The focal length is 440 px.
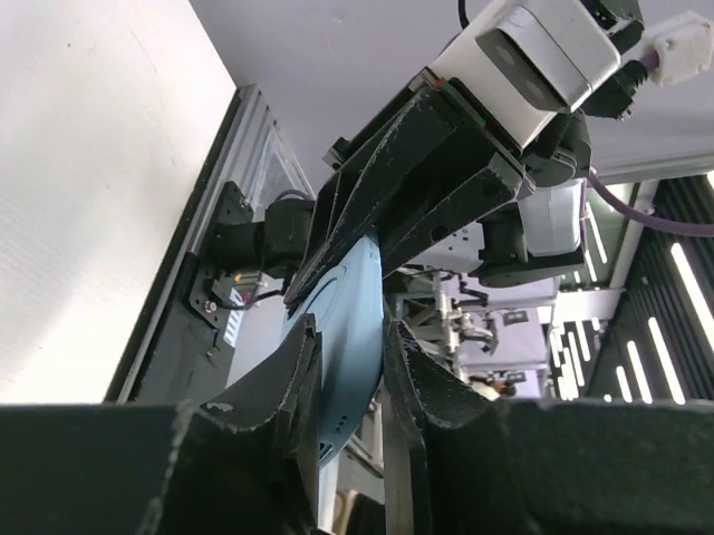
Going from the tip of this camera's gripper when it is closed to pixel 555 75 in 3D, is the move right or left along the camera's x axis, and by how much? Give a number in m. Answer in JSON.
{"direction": "right", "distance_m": 0.074}

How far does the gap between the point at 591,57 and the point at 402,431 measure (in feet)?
0.521

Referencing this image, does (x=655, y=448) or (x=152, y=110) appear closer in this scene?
(x=655, y=448)

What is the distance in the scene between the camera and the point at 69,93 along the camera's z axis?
1.244ft

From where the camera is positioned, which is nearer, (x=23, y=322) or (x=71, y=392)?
(x=23, y=322)

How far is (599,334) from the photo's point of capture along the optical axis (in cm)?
396.8

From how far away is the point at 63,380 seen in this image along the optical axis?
34.2 cm

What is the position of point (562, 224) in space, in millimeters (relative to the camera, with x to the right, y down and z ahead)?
(212, -49, 449)

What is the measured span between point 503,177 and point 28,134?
356 mm

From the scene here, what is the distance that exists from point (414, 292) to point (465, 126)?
323.2 cm

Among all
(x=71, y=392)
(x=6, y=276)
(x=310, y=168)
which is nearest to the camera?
(x=6, y=276)

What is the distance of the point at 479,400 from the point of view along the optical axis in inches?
3.01

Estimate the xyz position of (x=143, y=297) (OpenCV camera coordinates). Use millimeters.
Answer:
(-217, 26, 440)

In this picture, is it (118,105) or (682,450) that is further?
(118,105)

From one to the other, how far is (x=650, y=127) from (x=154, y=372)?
2.766 ft

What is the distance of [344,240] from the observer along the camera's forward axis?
0.717ft

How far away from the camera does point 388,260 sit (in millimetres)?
237

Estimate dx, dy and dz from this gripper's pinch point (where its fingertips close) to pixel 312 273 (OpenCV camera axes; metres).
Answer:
(-0.023, -0.017, 0.075)

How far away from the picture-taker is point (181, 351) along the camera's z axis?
18.70 inches

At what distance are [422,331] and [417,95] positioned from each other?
10.874 feet

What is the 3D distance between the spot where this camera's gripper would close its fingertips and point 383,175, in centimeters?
9.1

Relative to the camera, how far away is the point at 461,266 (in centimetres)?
53.2

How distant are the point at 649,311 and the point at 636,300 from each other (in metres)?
0.200

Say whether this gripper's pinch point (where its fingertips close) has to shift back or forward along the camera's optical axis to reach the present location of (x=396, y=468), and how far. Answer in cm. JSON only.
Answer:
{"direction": "back", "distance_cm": 6.5}

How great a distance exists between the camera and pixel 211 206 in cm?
56.8

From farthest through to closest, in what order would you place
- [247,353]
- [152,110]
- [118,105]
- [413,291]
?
[413,291] → [247,353] → [152,110] → [118,105]

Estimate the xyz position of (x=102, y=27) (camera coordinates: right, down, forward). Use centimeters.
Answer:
(-25.1, -24.0, 42.5)
